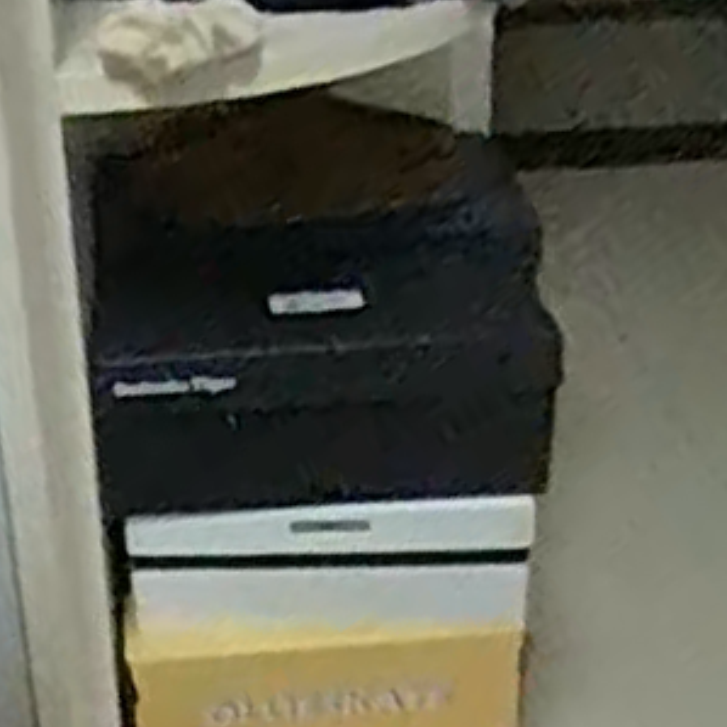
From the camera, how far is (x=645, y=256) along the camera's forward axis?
2.328m

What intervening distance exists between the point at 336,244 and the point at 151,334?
152mm

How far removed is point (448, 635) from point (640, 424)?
1.107 metres

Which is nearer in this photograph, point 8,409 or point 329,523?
point 8,409

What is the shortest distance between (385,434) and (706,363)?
1.249m

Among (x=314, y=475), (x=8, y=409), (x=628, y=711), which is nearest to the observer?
(x=8, y=409)

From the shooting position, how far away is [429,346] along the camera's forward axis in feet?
3.646

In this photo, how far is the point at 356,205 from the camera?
3.756 feet

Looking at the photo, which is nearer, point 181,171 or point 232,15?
point 232,15

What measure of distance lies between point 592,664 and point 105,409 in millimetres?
1131

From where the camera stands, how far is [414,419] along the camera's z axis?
1093 mm

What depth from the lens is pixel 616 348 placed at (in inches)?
89.50

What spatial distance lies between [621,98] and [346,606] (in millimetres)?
1705

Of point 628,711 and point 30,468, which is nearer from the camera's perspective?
point 30,468

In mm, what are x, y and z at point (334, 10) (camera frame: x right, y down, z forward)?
(-18, -215, 985)

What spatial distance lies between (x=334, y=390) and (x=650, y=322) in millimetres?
1277

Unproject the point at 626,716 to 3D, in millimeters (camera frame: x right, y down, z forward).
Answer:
(326, 439, 1986)

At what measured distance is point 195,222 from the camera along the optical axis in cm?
110.8

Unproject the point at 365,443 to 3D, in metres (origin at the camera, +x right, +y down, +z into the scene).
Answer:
(0.002, 0.055, 1.087)

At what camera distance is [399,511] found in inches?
42.59

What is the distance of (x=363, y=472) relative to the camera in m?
1.079

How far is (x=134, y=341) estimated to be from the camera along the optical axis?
1067mm

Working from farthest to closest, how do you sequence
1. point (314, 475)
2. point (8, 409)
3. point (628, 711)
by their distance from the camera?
point (628, 711) → point (314, 475) → point (8, 409)
